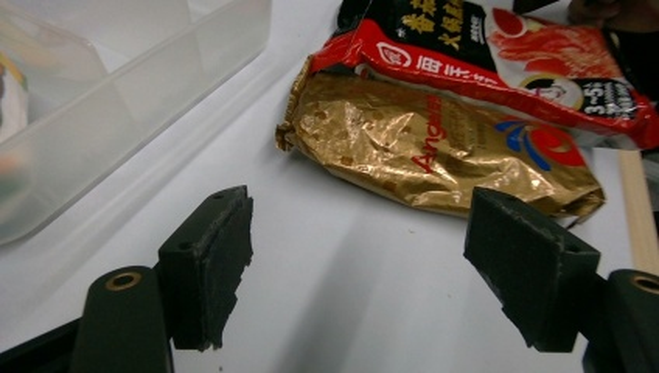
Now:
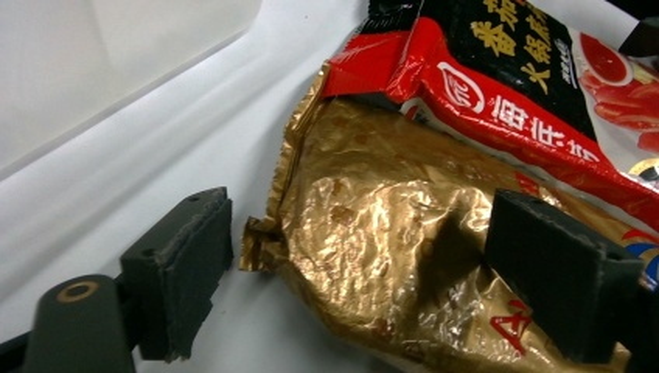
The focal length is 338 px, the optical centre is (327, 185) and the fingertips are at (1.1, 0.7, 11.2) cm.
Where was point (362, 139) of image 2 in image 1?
[332, 87]
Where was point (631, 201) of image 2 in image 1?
[515, 101]
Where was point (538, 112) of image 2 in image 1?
[450, 61]
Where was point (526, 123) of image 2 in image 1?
[440, 68]
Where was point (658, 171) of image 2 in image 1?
[536, 82]
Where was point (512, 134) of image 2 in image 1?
[429, 75]
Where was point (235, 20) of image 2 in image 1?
[256, 43]
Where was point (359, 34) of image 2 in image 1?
[331, 38]
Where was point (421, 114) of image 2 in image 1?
[371, 73]
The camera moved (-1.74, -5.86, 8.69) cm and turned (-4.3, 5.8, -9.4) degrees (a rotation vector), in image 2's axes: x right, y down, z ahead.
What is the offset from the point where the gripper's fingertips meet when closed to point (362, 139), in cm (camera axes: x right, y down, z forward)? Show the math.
In image 1: (332, 87)
Lens distortion: small
Without the rotation = (332, 87) rotated by (4.3, -5.8, 9.4) degrees = (316, 58)
Parallax in y = 58 - 139 = -81 px
Pixels from centre = 58 - 185 = -127 px
Depth = (focal length * move down - pixels from centre * move ahead) / parallax = (338 * (-5.86) - (-127) * 8.69) / (-81) = (-1980.68 - (-1103.63)) / (-81) = -877.05 / (-81) = 10.8 cm
Right of the camera = (x - centre x) * depth / focal length = (362 - 327) * 10.8 / 338 = 1.1 cm
Down from the camera = (y - centre y) * depth / focal length = (139 - 185) * 10.8 / 338 = -1.5 cm
Offset = (right, down, depth) - fingertips = (1.1, -1.5, 10.8) - (1.1, 0.7, 11.2) = (0.0, -2.2, -0.4) cm
Between the fingers? no
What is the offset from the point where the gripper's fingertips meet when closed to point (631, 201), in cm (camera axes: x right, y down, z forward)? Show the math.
In image 1: (515, 101)
Lens distortion: small
Without the rotation = (515, 101) rotated by (4.3, -5.8, 9.4) degrees = (488, 107)
Parallax in x = 488 - 631 = -143 px
Pixels from centre = 488 - 327 = 161 px
Depth = (focal length * move right - pixels from centre * move ahead) / parallax = (338 * (-1.74) - 161 * 8.69) / (-143) = (-588.12 - 1399.09) / (-143) = -1987.21 / (-143) = 13.9 cm
Right of the camera: about 12.7 cm
Down from the camera: about 0.6 cm
Offset = (right, down, depth) - fingertips = (12.7, 0.6, 13.9) - (1.1, 0.7, 11.2) = (11.6, -0.1, 2.7) cm
Between the fingers? no
